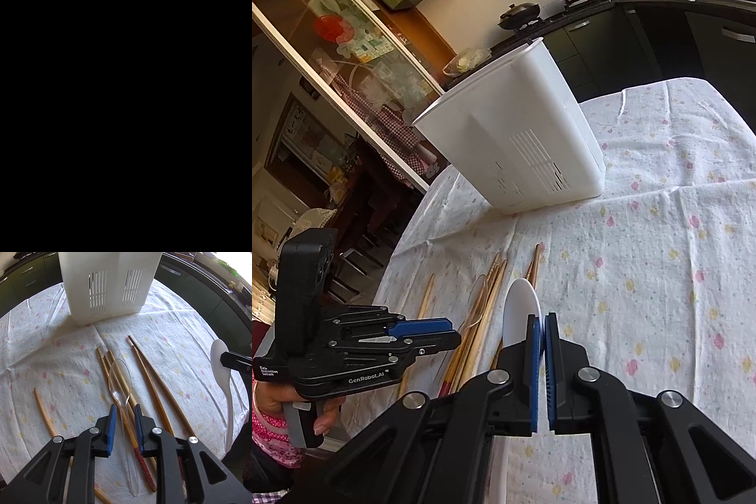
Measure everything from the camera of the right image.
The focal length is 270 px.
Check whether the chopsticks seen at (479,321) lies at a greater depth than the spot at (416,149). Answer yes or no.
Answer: No.
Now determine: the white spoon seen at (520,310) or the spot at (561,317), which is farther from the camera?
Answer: The spot at (561,317).
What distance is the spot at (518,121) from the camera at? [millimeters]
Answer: 202 millimeters.
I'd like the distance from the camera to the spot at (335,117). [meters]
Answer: 2.327 meters.
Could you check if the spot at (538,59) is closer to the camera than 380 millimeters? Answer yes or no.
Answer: Yes.
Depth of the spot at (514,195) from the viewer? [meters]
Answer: 0.288 meters.
